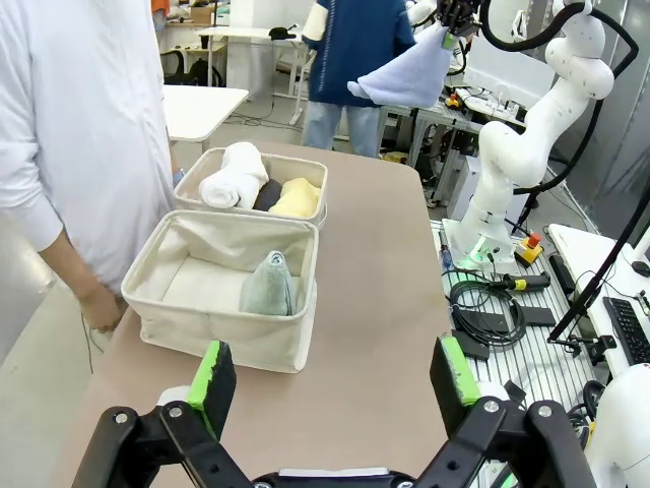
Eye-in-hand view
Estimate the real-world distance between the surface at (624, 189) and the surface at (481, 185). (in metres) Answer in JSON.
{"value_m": 2.71}
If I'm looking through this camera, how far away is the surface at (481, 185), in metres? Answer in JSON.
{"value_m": 0.97}
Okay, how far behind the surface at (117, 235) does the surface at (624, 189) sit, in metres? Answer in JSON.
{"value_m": 1.82}
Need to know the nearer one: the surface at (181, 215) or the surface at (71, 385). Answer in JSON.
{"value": "surface at (181, 215)"}
